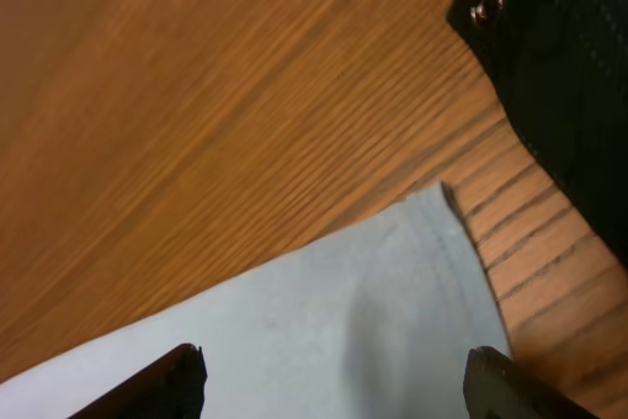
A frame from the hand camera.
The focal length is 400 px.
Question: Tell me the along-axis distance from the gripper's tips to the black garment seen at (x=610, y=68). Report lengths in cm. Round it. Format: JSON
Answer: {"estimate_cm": 5}

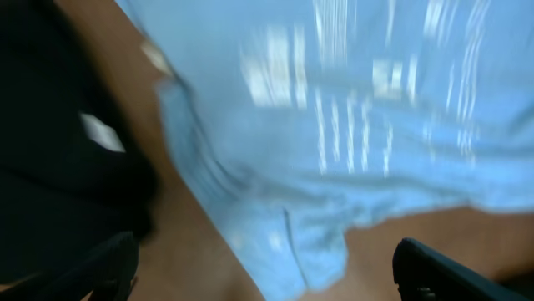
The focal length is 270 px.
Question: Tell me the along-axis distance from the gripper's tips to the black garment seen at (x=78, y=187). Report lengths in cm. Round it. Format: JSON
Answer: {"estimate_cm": 13}

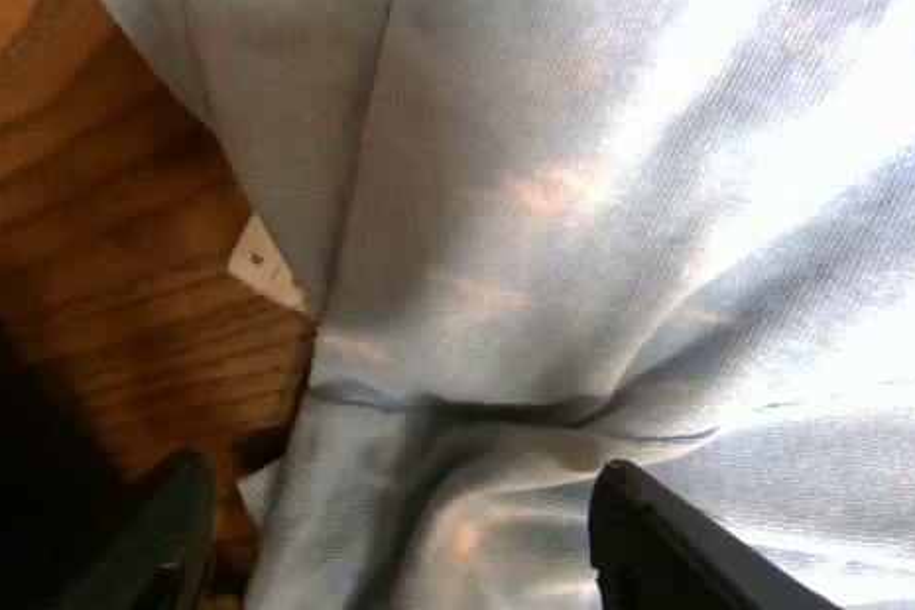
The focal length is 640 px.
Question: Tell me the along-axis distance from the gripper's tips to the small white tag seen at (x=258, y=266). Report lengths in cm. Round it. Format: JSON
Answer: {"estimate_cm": 4}

